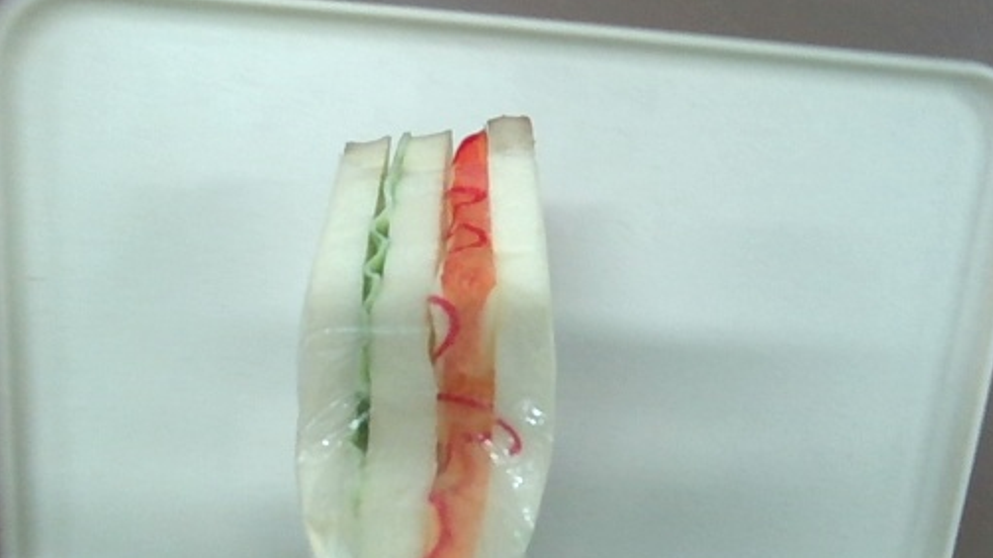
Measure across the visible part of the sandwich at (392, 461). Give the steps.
Physical span ≈ 4.4 cm
Endpoints: (297, 461), (548, 461)
Span in the image = 548 − 297 = 251 px
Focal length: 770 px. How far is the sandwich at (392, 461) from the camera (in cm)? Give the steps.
Distance from the camera = focal length × physical span ÷ span in the image = 770 × 4.4 ÷ 251 = 13.5 cm
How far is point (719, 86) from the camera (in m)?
0.282
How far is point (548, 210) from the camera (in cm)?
28.7
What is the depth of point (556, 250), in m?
0.290
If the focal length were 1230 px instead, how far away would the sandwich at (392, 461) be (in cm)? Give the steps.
Distance from the camera = focal length × physical span ÷ span in the image = 1230 × 4.4 ÷ 251 = 21.6 cm
